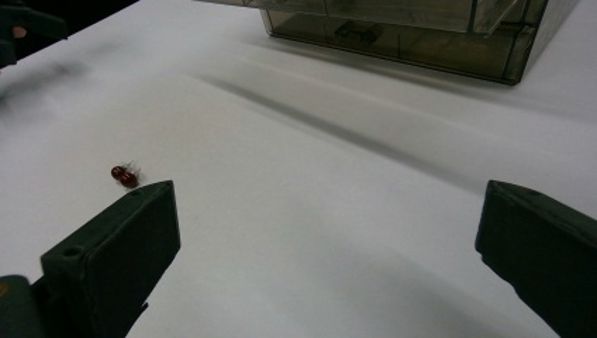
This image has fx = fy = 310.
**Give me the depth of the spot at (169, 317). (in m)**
0.142

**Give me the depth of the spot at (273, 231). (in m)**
0.160

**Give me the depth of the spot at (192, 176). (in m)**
0.205

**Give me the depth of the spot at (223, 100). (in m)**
0.261

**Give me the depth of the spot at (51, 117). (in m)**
0.326

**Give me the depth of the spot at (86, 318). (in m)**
0.055

